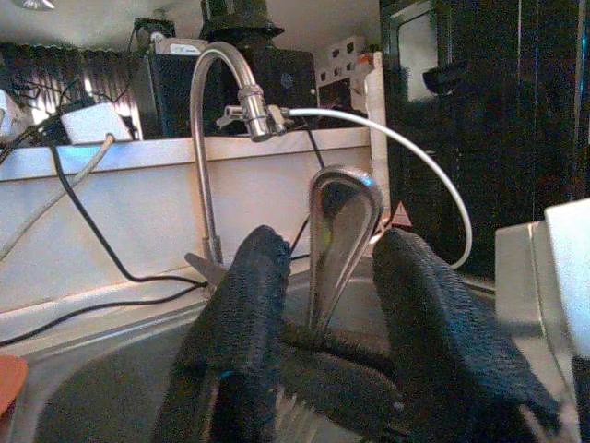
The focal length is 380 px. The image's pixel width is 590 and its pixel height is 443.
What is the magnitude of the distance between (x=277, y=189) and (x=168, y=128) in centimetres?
20.8

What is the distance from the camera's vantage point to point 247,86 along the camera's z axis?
360mm

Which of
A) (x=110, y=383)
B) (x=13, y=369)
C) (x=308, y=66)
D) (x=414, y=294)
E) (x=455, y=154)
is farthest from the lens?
(x=308, y=66)

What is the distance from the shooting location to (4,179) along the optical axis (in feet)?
1.397

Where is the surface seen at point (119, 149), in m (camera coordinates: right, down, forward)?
(-0.235, -0.096, 0.487)

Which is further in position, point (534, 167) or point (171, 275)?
point (171, 275)

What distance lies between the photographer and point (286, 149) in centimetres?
62.9

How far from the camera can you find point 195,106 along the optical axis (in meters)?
0.484

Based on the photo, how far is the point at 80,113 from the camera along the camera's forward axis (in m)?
0.441

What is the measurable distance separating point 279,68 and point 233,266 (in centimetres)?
65.9

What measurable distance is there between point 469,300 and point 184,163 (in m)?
0.541

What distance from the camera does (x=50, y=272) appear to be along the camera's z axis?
47.9cm

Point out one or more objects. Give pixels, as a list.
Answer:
- spoon [336, 232]

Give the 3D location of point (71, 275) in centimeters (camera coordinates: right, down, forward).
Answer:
(-30.2, 7.0, 49.3)

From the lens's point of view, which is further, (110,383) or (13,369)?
(110,383)

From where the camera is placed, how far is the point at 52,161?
0.445 meters

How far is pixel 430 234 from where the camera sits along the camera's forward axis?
57.1 centimetres

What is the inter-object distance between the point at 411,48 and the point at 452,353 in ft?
1.884
